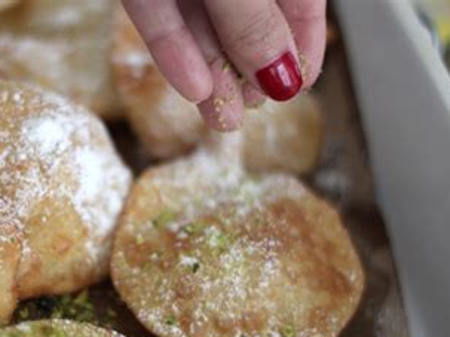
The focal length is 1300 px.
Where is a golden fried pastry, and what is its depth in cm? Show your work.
Position in the image: (236, 264)
Endpoints: (124, 214), (352, 312)
Apparent size = sqrt((352 - 124)^2 + (312 - 214)^2) = 248 px
Real size ≈ 7.0 cm
Distance from the camera = focal length * real size / apparent size = 1300 * 7.0 / 248 = 36.7 cm
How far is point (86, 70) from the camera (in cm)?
42.0
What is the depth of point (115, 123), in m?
0.424
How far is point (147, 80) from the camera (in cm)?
40.5
